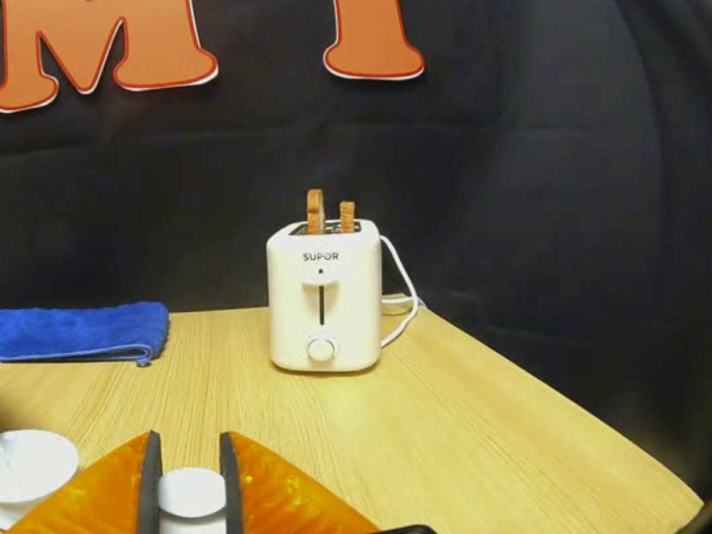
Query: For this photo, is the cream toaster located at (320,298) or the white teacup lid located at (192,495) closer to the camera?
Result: The white teacup lid.
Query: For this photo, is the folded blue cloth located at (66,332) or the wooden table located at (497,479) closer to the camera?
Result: The wooden table.
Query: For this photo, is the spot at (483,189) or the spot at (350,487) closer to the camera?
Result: The spot at (350,487).
